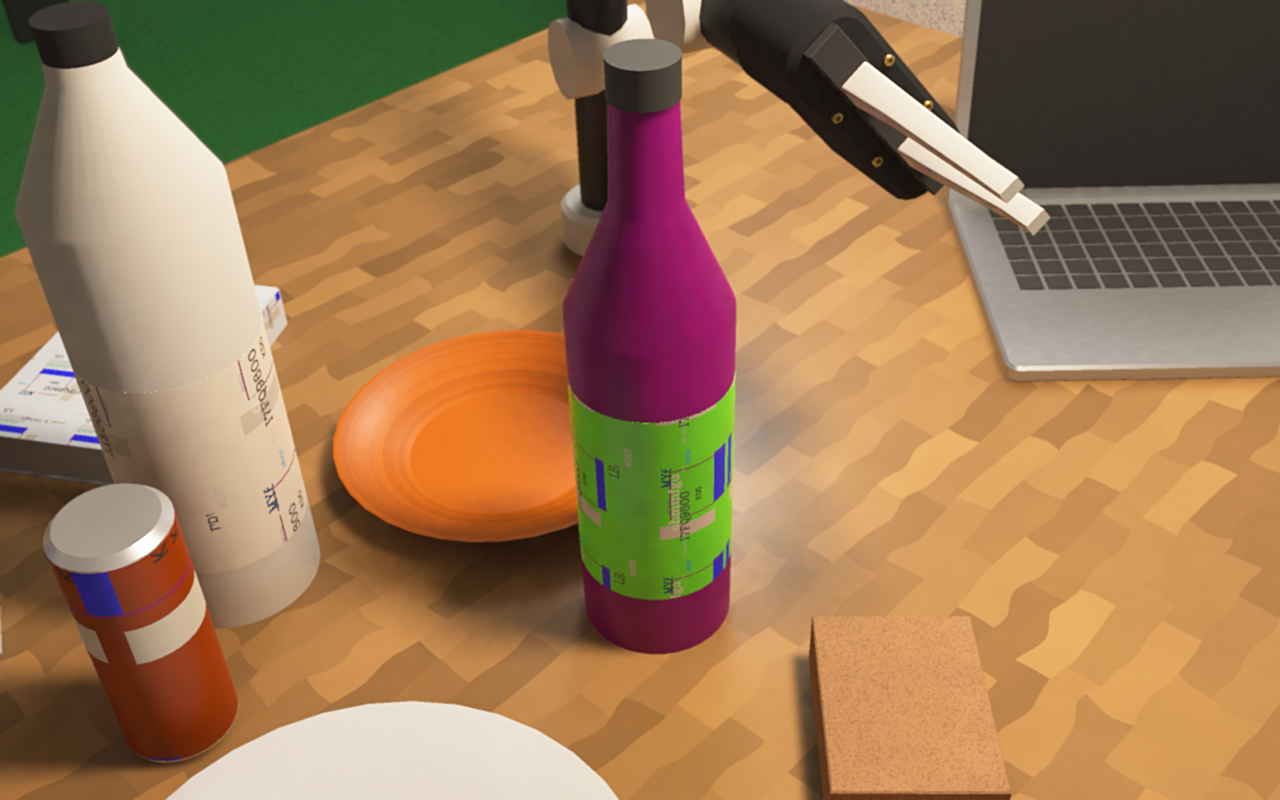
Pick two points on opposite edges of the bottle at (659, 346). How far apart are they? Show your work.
Real span ≈ 7.3 cm
Opposite edges: (565, 346), (735, 346)
Apparent span = 735 - 565 = 170 px
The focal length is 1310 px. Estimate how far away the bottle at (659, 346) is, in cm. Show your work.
Depth = focal length * real span / apparent span = 1310 * 7.3 / 170 = 56.3 cm
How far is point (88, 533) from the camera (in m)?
0.542
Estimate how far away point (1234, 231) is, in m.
0.931
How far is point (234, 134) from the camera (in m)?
2.764
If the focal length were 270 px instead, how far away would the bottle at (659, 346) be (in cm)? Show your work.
Depth = focal length * real span / apparent span = 270 * 7.3 / 170 = 11.6 cm
